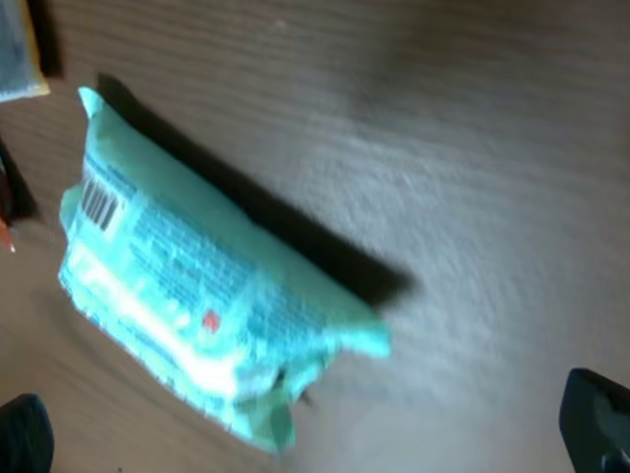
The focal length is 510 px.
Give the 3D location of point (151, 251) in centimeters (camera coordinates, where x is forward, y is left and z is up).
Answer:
(15.0, 4.9, -0.4)

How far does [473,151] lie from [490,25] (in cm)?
3.0

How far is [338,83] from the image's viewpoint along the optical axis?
13.7 centimetres

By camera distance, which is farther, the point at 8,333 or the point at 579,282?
the point at 8,333

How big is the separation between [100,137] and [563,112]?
133 mm

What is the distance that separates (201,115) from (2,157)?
0.108 m

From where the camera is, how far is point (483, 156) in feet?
0.430

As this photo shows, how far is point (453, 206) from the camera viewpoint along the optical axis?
0.140 m

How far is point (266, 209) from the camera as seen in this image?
0.164m

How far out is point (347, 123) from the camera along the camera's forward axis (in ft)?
0.464

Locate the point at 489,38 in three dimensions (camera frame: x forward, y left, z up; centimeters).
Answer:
(11.9, -4.0, 4.6)

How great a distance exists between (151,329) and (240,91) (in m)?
0.078

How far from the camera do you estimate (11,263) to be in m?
0.238

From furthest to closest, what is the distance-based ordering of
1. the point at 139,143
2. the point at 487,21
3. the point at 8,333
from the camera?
1. the point at 8,333
2. the point at 139,143
3. the point at 487,21

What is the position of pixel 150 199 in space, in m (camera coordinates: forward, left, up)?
(0.151, 0.050, 0.011)

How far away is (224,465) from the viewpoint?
0.239 meters

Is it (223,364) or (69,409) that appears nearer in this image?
(223,364)

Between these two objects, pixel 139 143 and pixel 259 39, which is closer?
pixel 259 39

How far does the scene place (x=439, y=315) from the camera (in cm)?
15.6

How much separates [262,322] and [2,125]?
0.463 ft

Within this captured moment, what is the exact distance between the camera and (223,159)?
0.533 ft

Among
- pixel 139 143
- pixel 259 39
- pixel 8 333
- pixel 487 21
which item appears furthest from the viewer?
pixel 8 333

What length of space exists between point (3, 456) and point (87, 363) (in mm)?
185
